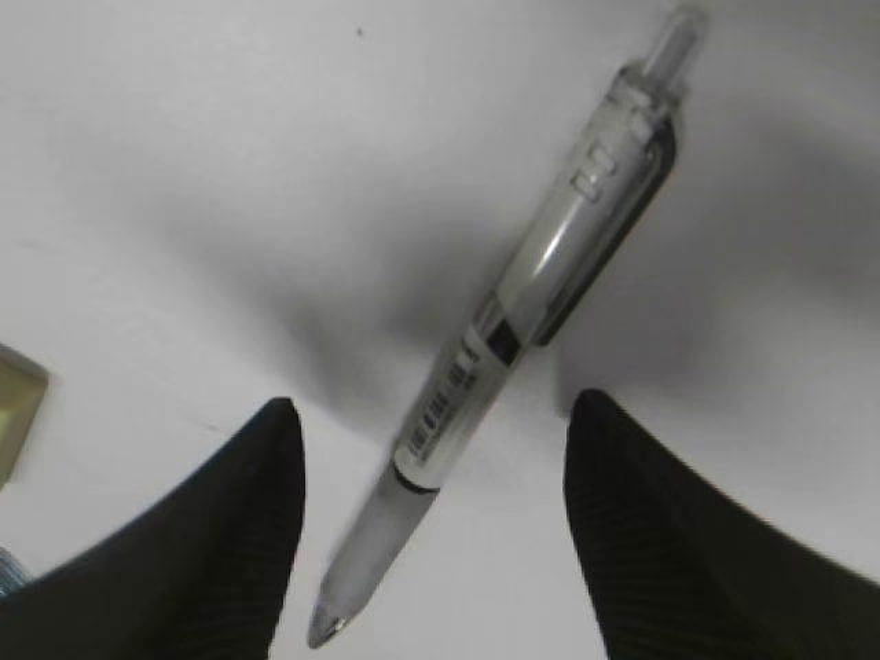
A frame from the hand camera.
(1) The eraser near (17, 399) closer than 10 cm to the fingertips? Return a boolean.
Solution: true
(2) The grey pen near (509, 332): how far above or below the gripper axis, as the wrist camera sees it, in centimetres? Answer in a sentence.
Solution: Moving 2.0 cm up aligns it.
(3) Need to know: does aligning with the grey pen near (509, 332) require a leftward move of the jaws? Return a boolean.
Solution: false
